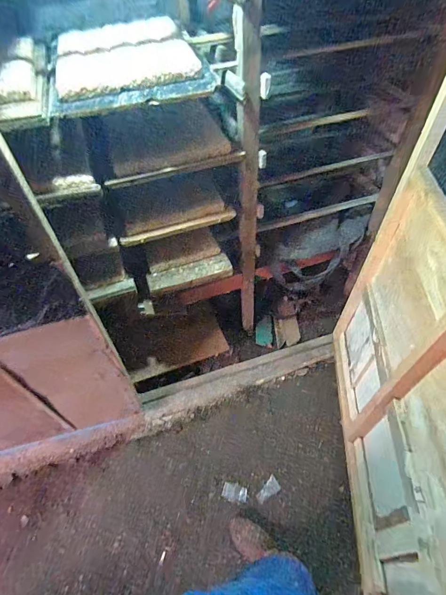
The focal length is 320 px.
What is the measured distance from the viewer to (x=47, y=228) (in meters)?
0.672

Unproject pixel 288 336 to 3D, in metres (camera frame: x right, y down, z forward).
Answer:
(0.356, 0.212, 1.730)

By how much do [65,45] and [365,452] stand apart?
156.7 cm

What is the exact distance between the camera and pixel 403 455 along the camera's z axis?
896mm

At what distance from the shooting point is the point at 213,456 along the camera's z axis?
135.8 cm

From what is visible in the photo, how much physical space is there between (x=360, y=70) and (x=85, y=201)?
116.2 centimetres

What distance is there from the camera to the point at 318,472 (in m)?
1.317

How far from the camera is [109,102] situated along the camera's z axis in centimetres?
69.9

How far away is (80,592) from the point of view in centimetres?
107.7

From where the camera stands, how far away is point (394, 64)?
116.4cm

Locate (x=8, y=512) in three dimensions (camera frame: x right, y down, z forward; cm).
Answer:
(-82.1, 82.3, 121.2)

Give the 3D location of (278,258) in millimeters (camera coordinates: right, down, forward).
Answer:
(255, -179, 1460)

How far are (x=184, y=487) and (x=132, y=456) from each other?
265mm

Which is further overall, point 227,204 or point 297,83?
point 297,83

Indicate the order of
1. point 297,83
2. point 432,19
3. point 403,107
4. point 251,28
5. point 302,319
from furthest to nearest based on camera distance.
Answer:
point 302,319 > point 297,83 > point 403,107 > point 432,19 > point 251,28

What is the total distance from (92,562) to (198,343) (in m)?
0.908

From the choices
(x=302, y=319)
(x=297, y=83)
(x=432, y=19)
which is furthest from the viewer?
(x=302, y=319)

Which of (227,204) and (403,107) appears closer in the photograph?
(227,204)

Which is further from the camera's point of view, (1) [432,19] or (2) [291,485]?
(2) [291,485]

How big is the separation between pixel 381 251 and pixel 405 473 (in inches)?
29.59

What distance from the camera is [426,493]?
0.785 meters

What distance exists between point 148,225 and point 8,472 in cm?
119.2

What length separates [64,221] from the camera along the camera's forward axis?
855 millimetres
